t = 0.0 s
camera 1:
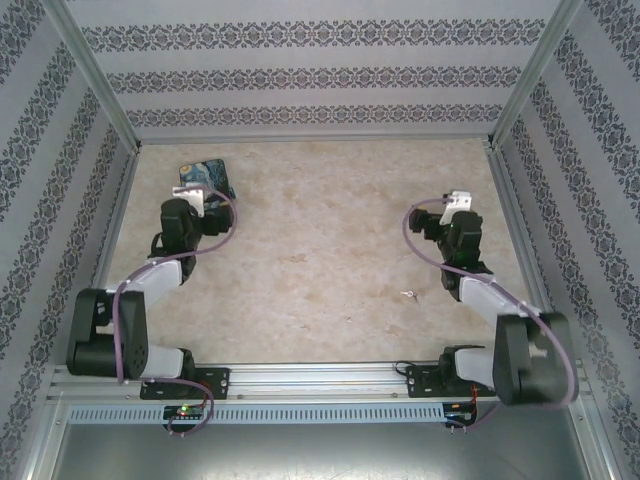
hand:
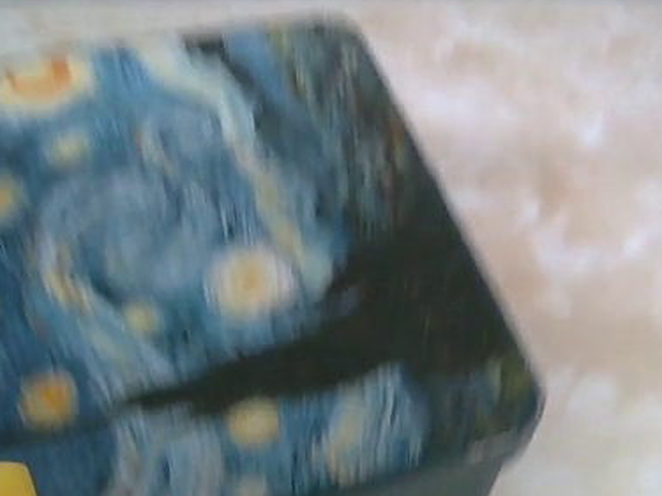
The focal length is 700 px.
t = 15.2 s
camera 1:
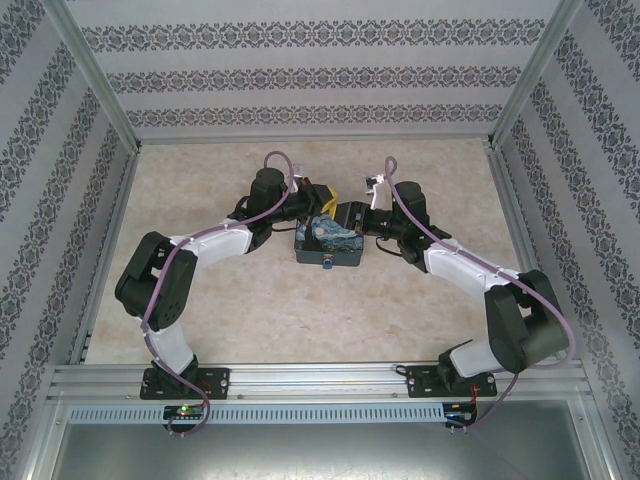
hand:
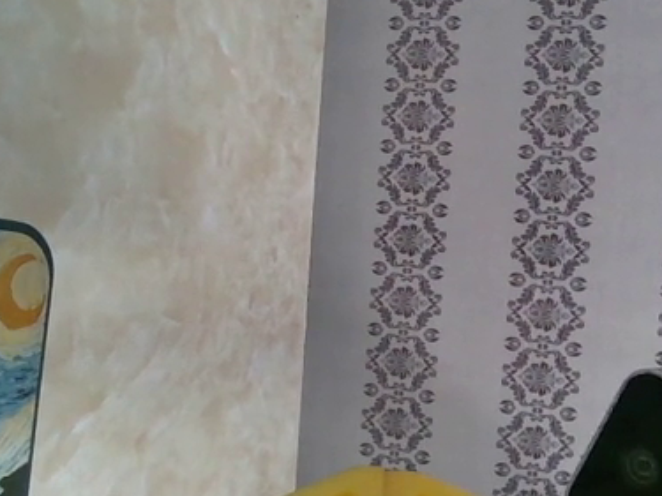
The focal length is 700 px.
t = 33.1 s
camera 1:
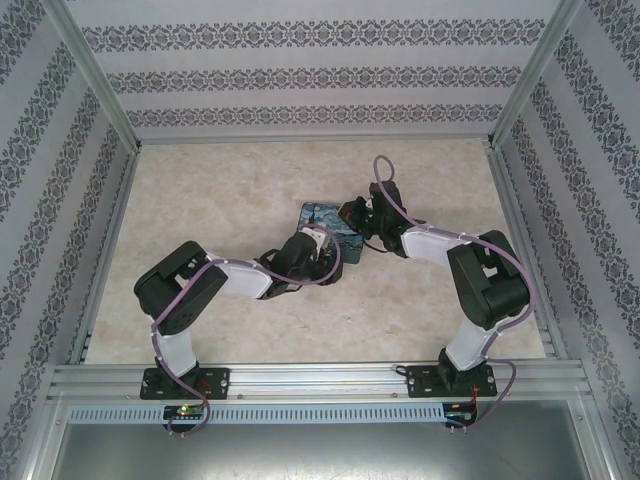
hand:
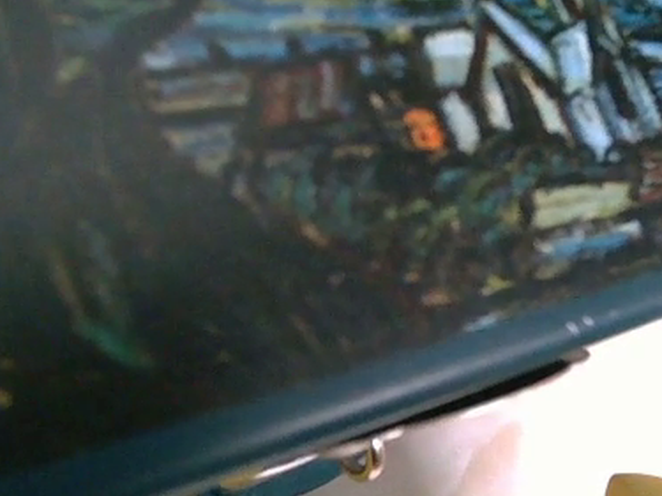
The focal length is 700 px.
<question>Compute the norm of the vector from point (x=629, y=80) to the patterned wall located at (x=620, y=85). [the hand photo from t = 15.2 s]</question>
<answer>About 0.9 cm.</answer>
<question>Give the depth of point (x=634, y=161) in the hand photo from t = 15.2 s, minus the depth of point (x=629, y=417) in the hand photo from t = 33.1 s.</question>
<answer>47.5 cm.</answer>
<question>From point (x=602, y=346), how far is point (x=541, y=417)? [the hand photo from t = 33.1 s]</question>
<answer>About 2.1 cm.</answer>
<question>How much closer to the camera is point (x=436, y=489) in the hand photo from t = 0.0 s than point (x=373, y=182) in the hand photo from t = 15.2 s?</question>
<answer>51.6 cm.</answer>
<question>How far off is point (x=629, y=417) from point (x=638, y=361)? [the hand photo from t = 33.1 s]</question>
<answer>About 1.2 cm.</answer>
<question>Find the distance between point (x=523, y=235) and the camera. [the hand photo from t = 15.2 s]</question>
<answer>About 63.6 cm.</answer>
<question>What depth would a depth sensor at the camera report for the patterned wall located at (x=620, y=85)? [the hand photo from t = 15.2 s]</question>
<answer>About 60.9 cm.</answer>
